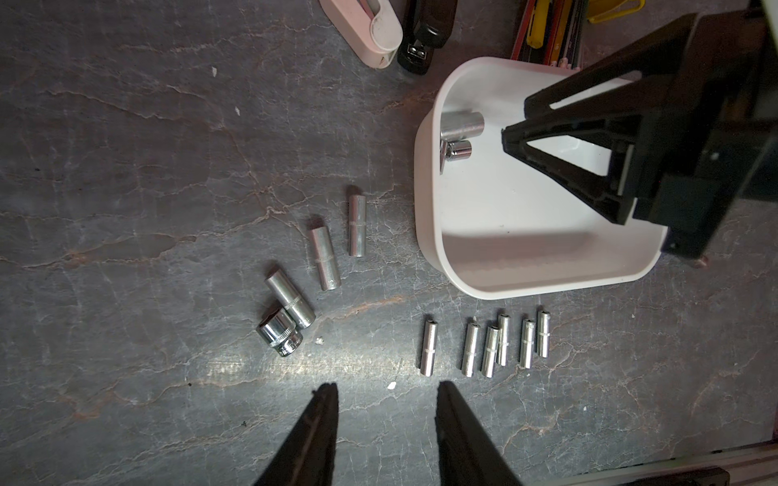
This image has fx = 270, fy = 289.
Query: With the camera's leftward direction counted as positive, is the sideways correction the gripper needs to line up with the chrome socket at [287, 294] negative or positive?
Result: positive
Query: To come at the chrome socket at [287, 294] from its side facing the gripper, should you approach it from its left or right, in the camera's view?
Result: right
